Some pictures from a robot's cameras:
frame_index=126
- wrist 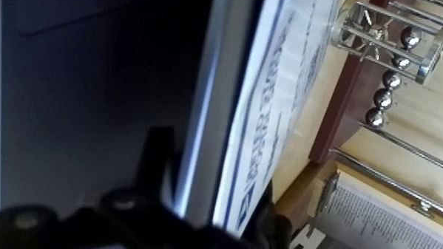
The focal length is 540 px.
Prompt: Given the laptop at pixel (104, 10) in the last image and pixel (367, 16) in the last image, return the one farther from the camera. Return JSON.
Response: {"result": "pixel (367, 16) in the last image"}

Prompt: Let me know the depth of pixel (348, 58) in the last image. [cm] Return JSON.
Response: {"result_cm": 48.3}

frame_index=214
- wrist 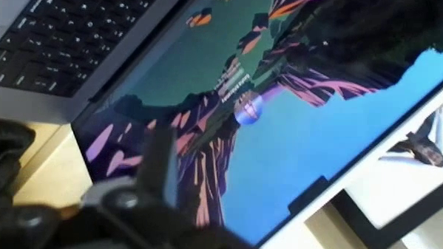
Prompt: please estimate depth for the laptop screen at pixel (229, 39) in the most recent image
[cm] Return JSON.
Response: {"result_cm": 46.8}

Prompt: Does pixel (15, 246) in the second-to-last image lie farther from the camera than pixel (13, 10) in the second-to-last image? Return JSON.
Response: {"result": false}

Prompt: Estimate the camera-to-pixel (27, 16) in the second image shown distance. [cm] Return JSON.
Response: {"result_cm": 42.4}

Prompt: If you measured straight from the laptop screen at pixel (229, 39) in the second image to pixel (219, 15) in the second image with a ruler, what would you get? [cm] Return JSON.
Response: {"result_cm": 3.0}

